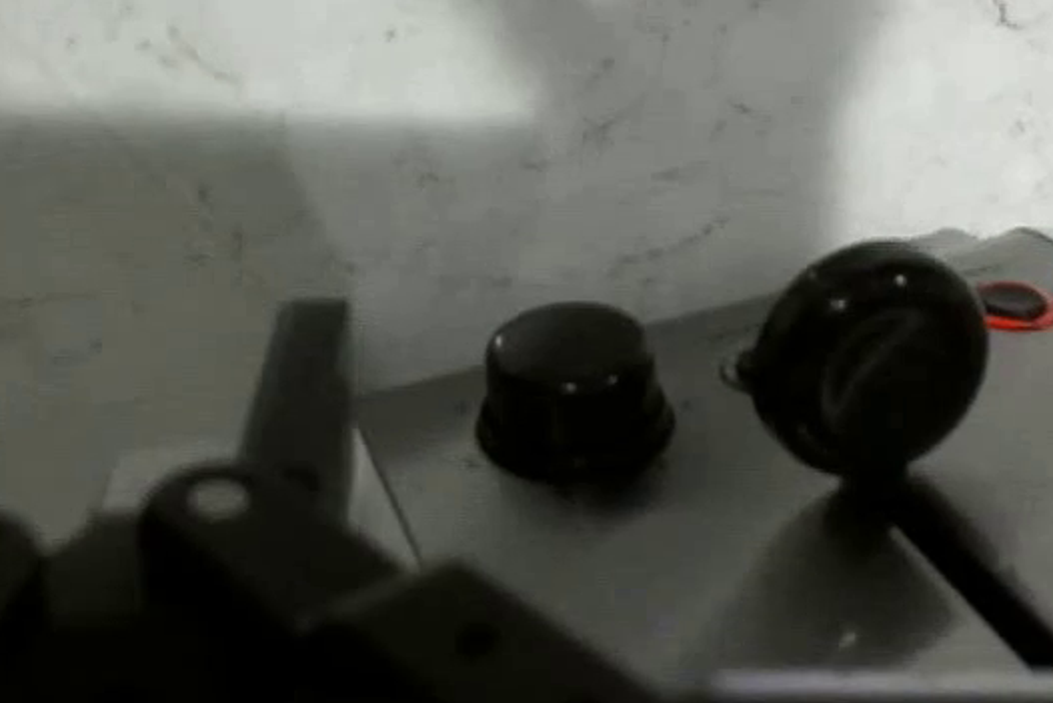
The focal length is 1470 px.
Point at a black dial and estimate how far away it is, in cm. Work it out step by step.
Location: (575, 395)
Opposite edges: (571, 488), (580, 304)
Size in pixels = √((580 − 571)² + (488 − 304)²) = 184 px
Actual size ≈ 2.8 cm
Distance from the camera = focal length × actual size / size in pixels = 1470 × 2.8 / 184 = 22.4 cm
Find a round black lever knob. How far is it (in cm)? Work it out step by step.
Location: (869, 363)
Opposite edges: (793, 452), (947, 265)
Size in pixels = √((947 − 793)² + (452 − 265)²) = 242 px
Actual size ≈ 3.2 cm
Distance from the camera = focal length × actual size / size in pixels = 1470 × 3.2 / 242 = 19.4 cm
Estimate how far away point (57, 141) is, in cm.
23.1
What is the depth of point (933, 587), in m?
0.195
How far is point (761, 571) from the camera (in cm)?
19.8
